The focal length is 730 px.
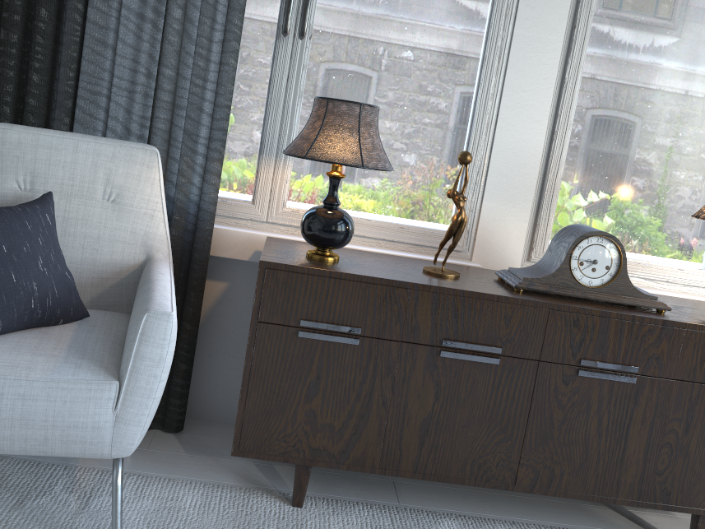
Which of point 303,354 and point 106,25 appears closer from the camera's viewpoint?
point 303,354

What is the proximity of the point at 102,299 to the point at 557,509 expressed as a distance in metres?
1.36

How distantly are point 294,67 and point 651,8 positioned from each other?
3.55ft

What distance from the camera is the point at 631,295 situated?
1859 mm

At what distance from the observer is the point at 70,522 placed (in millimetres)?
1610

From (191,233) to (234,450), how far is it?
0.62m

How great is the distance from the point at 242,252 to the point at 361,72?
2.09 feet

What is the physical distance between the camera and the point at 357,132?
1.70 metres

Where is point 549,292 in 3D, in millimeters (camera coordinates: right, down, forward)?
(485, 68, 1816)

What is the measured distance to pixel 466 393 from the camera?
5.86 feet

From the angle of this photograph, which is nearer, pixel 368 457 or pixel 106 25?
pixel 368 457

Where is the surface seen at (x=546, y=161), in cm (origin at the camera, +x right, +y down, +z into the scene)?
(59, -31, 220)

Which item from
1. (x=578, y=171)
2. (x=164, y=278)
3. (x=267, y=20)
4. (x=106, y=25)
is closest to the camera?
(x=164, y=278)

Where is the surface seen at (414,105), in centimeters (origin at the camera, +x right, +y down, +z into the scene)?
(18, -47, 216)

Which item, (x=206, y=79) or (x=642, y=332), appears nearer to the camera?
(x=642, y=332)

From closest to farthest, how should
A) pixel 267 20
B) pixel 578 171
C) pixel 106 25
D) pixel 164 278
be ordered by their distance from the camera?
1. pixel 164 278
2. pixel 106 25
3. pixel 267 20
4. pixel 578 171

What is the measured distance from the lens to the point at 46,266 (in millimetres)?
1618

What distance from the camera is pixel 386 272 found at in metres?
1.79

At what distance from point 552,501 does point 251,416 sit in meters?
0.94

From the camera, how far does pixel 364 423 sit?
178 centimetres

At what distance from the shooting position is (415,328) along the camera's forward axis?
175cm

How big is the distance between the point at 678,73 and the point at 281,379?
1.50 m

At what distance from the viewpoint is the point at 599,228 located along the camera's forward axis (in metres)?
2.27
